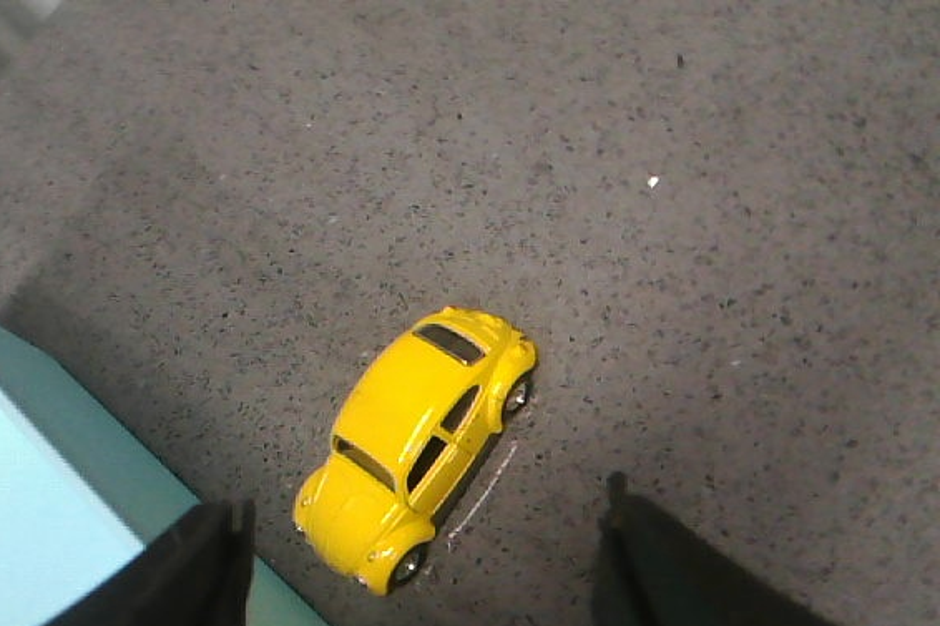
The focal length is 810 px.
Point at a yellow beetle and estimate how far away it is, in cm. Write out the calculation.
Location: (421, 415)
Edge pixels: (332, 565), (491, 314)
Size in pixels = √((491 − 332)² + (565 − 314)²) = 297 px
Actual size ≈ 10.2 cm
Depth = focal length × actual size ÷ size in pixels = 810 × 10.2 ÷ 297 = 27.8 cm
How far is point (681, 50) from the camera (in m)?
0.316
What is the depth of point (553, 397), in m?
0.286
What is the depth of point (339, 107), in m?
0.380
